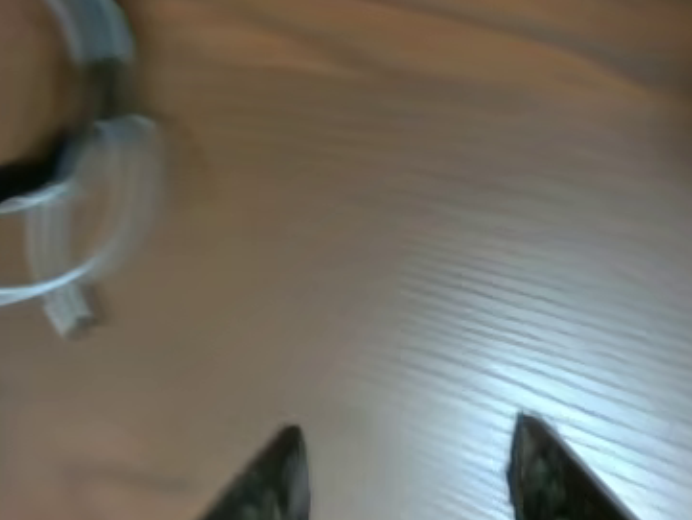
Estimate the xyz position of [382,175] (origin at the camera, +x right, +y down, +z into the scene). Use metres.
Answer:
(0.011, -0.025, 0.185)

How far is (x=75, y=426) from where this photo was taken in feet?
1.027

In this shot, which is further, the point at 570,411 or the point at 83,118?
the point at 83,118

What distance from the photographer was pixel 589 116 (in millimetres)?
148

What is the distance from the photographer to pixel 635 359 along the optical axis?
15.3cm

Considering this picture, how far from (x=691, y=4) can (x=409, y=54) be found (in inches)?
2.80

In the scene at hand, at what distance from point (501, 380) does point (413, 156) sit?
6.9 cm

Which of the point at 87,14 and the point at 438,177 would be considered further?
the point at 87,14

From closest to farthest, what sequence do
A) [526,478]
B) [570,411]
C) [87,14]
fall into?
[526,478] < [570,411] < [87,14]

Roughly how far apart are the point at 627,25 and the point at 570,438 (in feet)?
0.354

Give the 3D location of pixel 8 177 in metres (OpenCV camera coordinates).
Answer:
(-0.154, -0.038, 0.298)

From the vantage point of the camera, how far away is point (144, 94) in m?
0.235

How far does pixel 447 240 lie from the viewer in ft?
0.580

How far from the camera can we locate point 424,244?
0.595 ft

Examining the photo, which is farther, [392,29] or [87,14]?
[87,14]

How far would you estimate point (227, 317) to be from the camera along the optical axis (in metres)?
0.236

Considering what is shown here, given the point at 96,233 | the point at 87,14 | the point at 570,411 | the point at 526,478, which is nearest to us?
the point at 526,478

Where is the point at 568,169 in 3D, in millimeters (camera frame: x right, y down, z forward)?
(56, -23, 153)

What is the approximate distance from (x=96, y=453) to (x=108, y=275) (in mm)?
95

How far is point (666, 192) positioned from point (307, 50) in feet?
0.364

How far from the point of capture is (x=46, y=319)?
0.306 metres

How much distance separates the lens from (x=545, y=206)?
159 millimetres

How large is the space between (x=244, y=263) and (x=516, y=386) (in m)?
0.104
